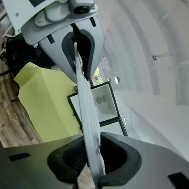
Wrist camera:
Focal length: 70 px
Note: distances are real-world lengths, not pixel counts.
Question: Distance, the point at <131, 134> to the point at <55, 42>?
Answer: Around 491.5 cm, point to point.

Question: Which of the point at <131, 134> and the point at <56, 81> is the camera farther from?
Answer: The point at <131, 134> is deeper.

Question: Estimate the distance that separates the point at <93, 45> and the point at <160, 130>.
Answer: Just about 290.8 cm.

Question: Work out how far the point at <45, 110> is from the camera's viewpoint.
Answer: Somewhere near 54.7 cm.

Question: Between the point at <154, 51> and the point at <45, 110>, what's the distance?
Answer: roughly 340.5 cm

